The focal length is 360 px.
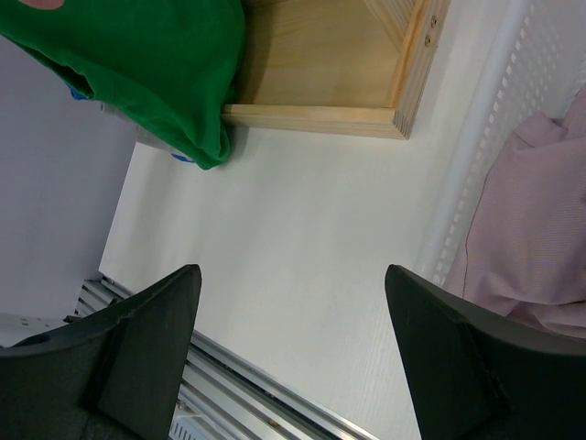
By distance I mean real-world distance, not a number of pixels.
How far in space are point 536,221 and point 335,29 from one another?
1.321 feet

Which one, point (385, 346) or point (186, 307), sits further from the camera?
point (385, 346)

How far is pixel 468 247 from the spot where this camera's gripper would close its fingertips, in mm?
180

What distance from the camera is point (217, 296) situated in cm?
55.8

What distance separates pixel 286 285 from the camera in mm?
484

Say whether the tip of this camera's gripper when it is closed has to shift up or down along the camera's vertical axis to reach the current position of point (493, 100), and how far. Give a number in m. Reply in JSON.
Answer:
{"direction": "up", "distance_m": 0.117}

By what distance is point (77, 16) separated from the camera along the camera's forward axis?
38.1cm

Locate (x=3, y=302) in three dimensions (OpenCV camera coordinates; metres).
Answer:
(-0.593, 0.157, 0.716)

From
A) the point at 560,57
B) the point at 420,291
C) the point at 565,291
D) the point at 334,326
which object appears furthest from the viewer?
the point at 334,326

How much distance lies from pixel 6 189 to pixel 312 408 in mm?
696

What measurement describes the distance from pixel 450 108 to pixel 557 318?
249mm

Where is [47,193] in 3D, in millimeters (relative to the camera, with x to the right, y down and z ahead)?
(-519, -63, 738)

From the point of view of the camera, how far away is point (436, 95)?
41.1 cm

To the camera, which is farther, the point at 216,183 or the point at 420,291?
the point at 216,183

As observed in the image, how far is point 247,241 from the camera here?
1.779ft

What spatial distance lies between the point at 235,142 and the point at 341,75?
21.0 centimetres

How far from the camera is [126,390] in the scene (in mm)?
84

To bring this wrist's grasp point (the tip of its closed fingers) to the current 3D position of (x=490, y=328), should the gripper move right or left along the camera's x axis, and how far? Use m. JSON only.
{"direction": "right", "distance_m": 0.045}

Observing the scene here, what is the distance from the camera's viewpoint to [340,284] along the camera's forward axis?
1.433 feet

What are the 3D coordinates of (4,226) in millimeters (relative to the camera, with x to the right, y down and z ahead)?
(-571, 6, 692)

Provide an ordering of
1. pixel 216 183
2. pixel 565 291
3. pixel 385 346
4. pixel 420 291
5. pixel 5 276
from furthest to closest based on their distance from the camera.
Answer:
1. pixel 5 276
2. pixel 216 183
3. pixel 385 346
4. pixel 565 291
5. pixel 420 291

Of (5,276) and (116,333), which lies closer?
(116,333)

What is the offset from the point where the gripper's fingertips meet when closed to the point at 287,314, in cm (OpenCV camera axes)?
(-1.1, 10.0, 32.4)

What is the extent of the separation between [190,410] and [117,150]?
1.955ft

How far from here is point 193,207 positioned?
0.64m

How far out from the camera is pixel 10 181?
685 mm

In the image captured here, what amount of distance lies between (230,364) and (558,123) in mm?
482
